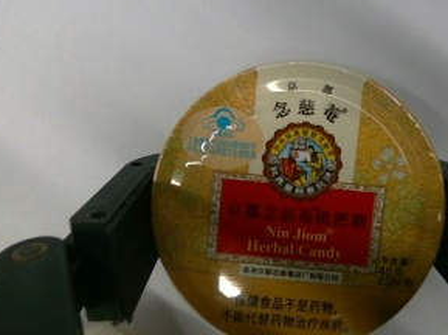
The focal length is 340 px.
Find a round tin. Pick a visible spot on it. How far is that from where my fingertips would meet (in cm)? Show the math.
Where the fingertips would meet: at (281, 168), depth ≈ 11.2 cm
Round tin: at (299, 202), depth ≈ 7.5 cm
Forward = object depth - fingertip depth = 7.5 - 11.2 = -3.7 cm
Right of the fingertips ≈ 0.1 cm
Down from the fingertips ≈ 0.5 cm
Distance = √(forward² + right² + down²) = √((-3.7)² + 0.1² + 0.5²) = 3.7 cm
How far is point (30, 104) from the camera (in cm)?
11.1
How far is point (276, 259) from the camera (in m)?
0.076
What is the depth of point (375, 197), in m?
0.074
